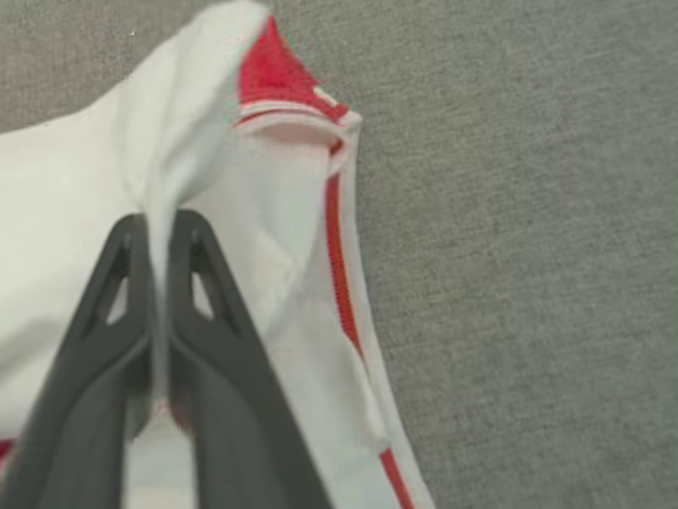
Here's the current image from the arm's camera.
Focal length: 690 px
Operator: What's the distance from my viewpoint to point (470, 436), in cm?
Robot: 17 centimetres
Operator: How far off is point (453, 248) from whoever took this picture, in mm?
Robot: 189 millimetres
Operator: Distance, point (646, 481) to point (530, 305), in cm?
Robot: 4 centimetres
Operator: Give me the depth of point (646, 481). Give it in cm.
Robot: 17 centimetres
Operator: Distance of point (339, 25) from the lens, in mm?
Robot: 216 millimetres
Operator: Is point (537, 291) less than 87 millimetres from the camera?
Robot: no
